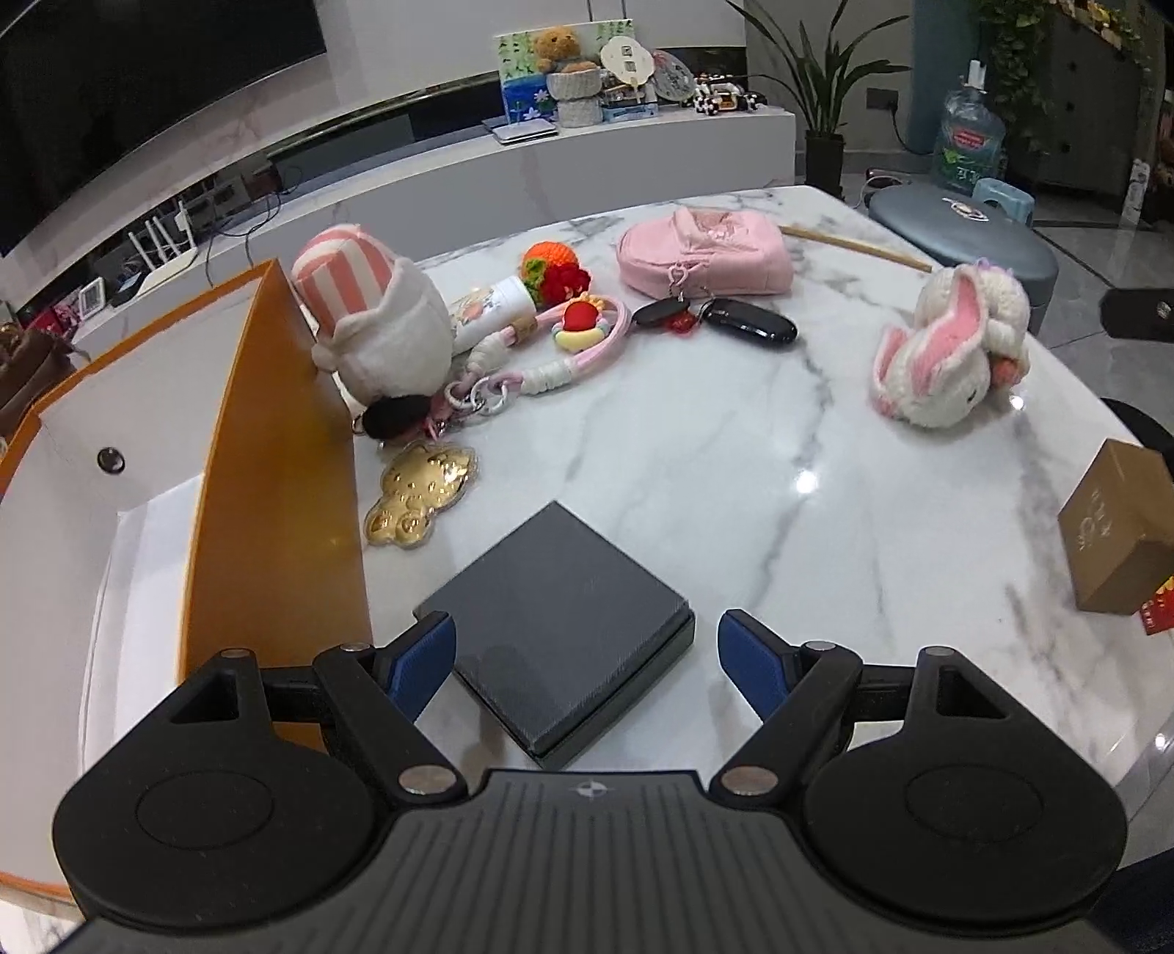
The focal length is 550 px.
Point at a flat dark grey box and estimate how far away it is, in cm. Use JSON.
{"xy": [558, 630], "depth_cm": 17.4}
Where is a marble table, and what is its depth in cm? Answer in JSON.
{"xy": [770, 477], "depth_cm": 24.8}
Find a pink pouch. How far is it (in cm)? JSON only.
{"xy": [704, 249], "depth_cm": 33.2}
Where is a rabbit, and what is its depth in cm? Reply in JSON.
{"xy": [947, 359], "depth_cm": 21.4}
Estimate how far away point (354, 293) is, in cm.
24.1
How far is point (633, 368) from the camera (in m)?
0.313
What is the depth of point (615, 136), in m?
1.160
